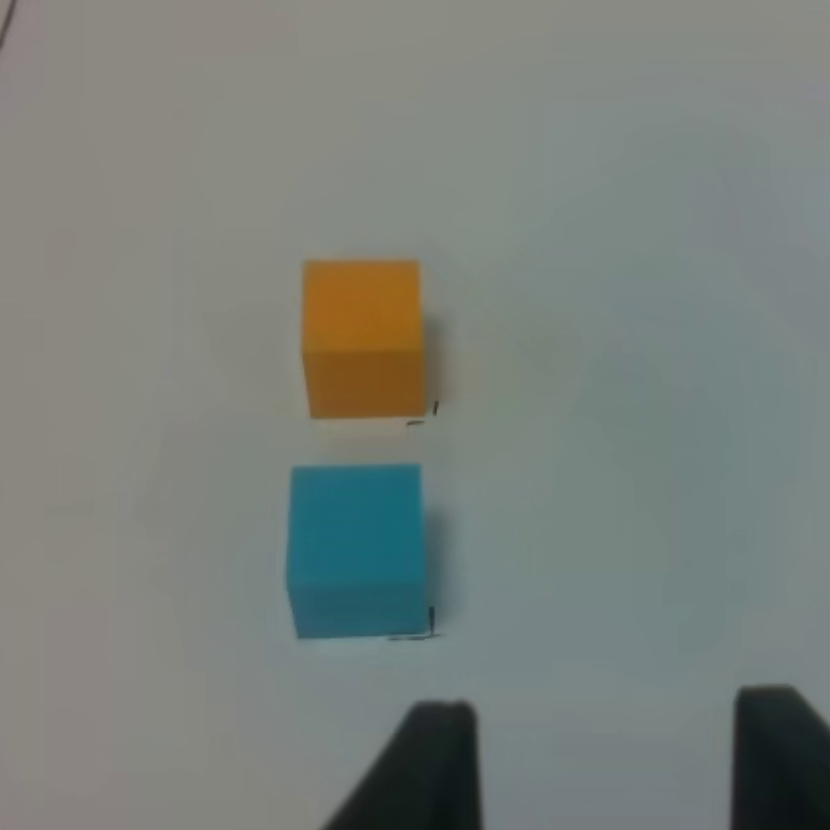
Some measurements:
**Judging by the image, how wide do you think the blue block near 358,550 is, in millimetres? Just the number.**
41

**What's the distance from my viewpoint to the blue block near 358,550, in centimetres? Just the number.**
35.5

